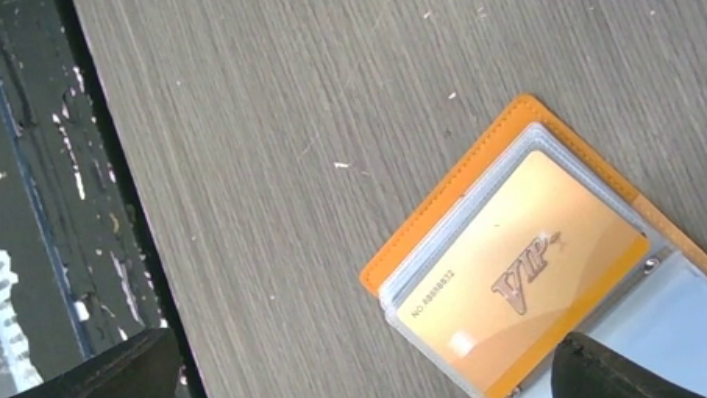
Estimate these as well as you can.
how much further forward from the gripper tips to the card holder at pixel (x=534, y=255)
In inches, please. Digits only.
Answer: 3.1
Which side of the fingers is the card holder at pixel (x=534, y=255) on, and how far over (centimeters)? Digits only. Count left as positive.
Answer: -6.3
